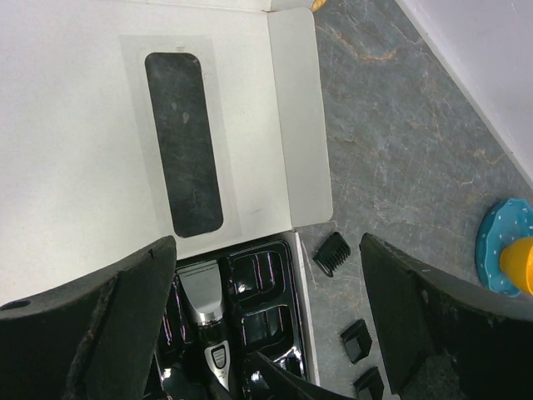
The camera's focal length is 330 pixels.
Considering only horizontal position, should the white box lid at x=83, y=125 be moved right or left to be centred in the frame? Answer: Right
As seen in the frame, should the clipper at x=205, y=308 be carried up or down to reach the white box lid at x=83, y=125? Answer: Up
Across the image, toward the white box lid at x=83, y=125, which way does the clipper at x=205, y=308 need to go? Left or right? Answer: Left
